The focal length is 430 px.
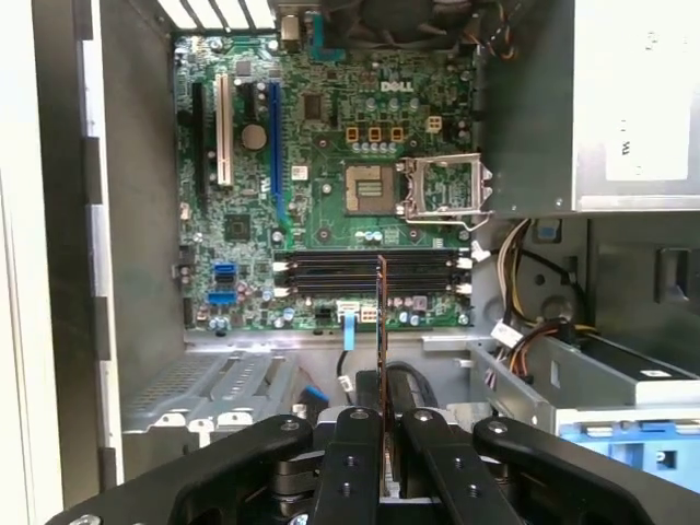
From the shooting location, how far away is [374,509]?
7.3cm

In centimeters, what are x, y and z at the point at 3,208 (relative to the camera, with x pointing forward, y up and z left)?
(36.8, 5.1, 29.9)

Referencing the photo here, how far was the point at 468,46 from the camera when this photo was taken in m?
0.350

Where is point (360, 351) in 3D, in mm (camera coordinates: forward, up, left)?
(387, -75, -8)

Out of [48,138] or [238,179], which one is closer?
[48,138]

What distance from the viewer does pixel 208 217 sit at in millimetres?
358

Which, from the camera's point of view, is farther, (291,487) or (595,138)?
(595,138)

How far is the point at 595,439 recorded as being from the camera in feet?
0.738

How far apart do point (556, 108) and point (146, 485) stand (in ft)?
0.836

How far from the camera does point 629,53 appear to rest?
0.716 feet

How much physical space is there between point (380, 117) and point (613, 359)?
0.810ft

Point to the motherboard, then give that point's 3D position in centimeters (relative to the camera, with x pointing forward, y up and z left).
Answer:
(329,164), at (35.9, 8.6, 1.8)

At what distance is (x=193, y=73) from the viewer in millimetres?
349

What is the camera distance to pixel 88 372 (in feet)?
0.690

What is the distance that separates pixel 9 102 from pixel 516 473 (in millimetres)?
458

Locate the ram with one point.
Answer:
(382, 329)

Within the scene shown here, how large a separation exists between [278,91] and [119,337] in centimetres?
22.0

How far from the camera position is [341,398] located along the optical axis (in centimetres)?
38.6

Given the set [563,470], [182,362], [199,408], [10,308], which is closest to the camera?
[563,470]
